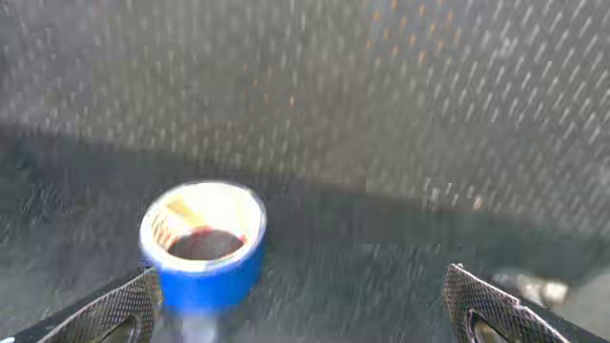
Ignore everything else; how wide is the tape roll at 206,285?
About 3.1 inches
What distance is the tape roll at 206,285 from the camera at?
About 8.0 inches
